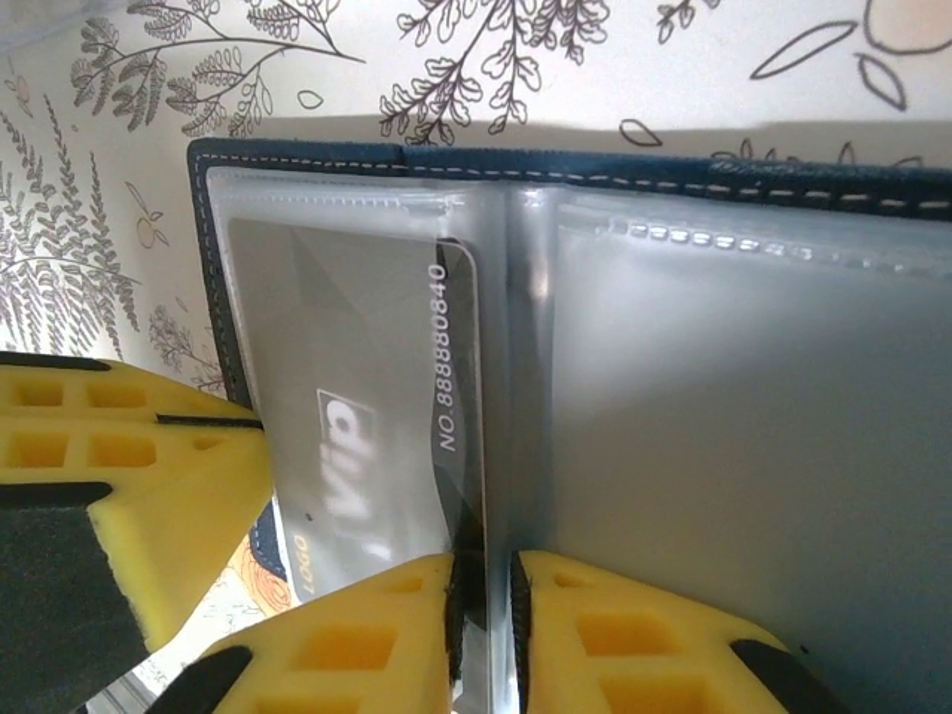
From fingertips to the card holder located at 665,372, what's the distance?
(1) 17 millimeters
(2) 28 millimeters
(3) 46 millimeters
3

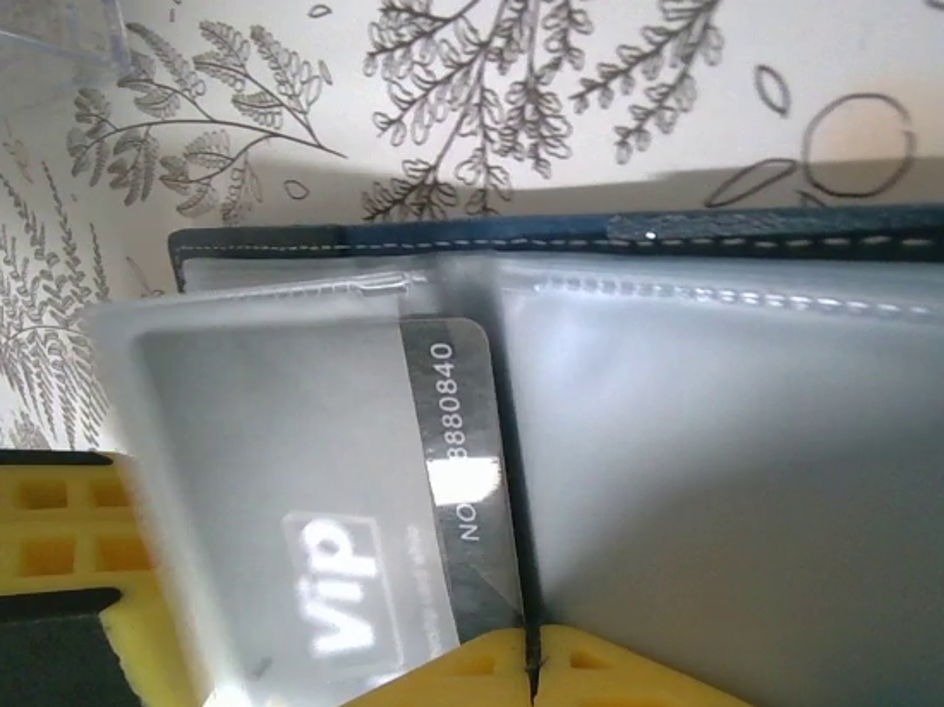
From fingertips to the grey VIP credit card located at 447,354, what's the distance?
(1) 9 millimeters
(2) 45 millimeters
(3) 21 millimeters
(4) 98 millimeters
2

